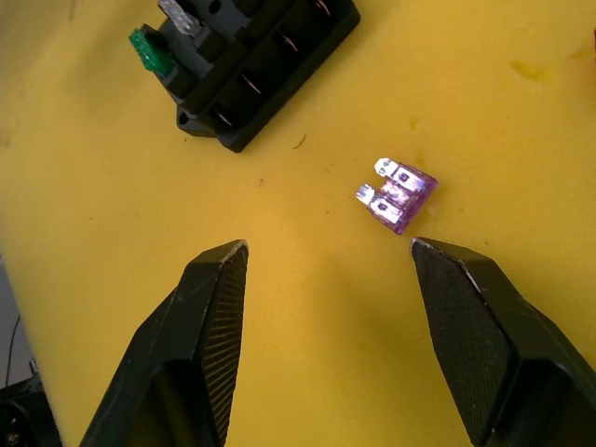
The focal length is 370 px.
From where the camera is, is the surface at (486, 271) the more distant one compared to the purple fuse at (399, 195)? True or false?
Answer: False
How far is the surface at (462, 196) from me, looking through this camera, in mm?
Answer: 97 millimeters
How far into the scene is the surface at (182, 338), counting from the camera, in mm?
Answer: 61 millimeters
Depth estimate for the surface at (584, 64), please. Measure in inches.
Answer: 3.5 inches
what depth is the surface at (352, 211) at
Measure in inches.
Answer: 4.4 inches
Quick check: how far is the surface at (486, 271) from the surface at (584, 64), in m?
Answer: 0.060 meters
